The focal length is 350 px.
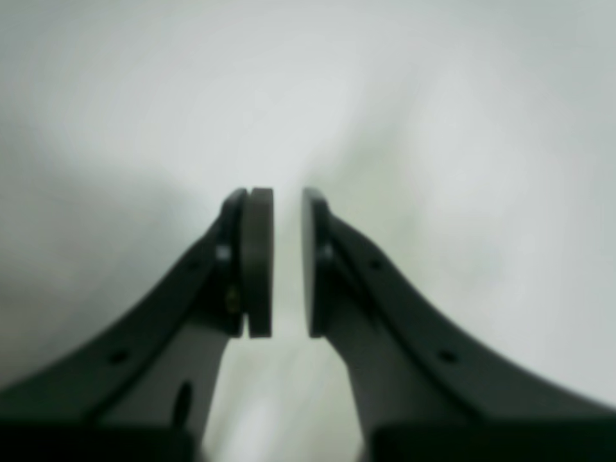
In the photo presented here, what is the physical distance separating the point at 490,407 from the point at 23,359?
28.3cm

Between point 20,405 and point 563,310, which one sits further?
point 563,310

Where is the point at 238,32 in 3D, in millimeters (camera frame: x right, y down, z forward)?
(-60, -171, 299)

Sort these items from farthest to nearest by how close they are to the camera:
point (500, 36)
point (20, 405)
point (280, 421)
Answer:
point (500, 36) > point (280, 421) > point (20, 405)

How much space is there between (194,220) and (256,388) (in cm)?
12.3

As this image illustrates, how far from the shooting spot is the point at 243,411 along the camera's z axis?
0.728ft

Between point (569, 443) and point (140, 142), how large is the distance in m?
0.292

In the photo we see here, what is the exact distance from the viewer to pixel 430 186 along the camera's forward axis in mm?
267

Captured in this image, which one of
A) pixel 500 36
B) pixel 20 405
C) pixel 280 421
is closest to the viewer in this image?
pixel 20 405

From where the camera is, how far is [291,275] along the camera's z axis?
0.784 ft

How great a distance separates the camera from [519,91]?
293 mm

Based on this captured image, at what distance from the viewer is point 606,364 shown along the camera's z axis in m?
0.241

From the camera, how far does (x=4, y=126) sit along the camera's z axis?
0.265m

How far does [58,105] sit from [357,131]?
0.242 metres

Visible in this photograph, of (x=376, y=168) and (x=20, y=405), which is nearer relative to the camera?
(x=20, y=405)

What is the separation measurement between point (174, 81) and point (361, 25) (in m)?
0.167

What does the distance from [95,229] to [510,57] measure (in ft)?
1.172

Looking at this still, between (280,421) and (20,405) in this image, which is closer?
(20,405)

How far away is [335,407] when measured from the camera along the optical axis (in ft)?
0.741

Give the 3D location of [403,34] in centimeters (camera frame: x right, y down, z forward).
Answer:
(8.1, -16.7, 30.4)

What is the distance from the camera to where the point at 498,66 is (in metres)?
0.299

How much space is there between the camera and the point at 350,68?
0.294 meters

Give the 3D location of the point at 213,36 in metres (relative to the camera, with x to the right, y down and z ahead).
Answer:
(-0.082, -0.167, 0.297)
